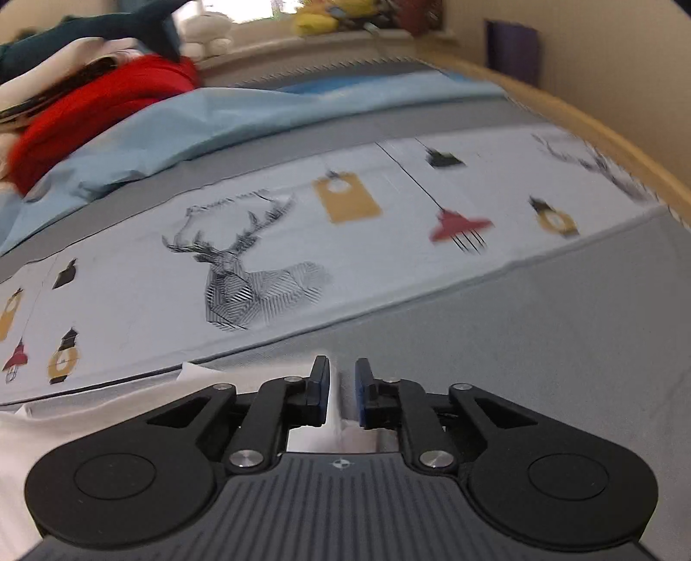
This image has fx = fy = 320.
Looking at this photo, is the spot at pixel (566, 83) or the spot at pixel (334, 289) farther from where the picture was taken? the spot at pixel (566, 83)
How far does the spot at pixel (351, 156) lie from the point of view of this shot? 0.464 metres
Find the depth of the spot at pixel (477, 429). 0.066 metres
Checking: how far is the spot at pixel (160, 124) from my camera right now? 0.539 metres
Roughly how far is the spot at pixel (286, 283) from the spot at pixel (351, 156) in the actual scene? 0.264 metres
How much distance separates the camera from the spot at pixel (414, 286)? 0.280 metres
